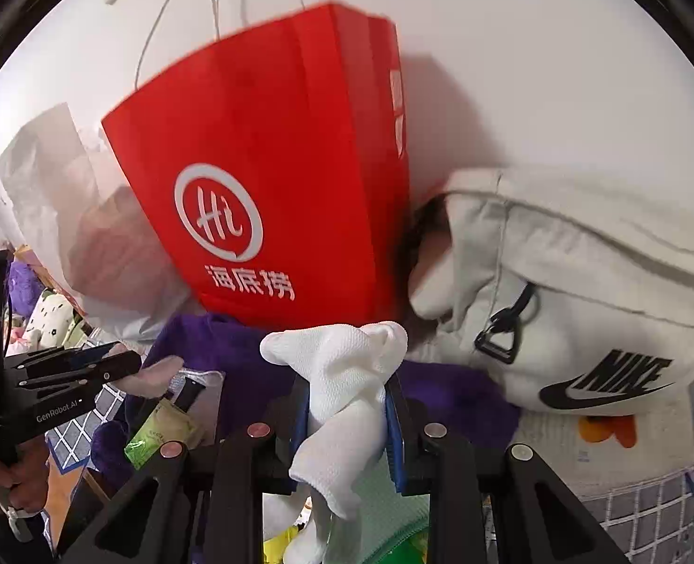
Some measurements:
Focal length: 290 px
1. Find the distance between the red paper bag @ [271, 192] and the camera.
16.5 centimetres
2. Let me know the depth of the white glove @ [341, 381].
9.4 centimetres
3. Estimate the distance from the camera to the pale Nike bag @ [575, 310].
13.7 centimetres
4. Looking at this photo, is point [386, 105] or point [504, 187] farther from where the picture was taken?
point [386, 105]
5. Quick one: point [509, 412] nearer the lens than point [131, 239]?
yes
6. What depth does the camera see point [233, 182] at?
16.6 centimetres
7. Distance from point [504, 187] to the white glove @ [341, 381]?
13.3 centimetres
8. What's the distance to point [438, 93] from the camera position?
19.5 centimetres
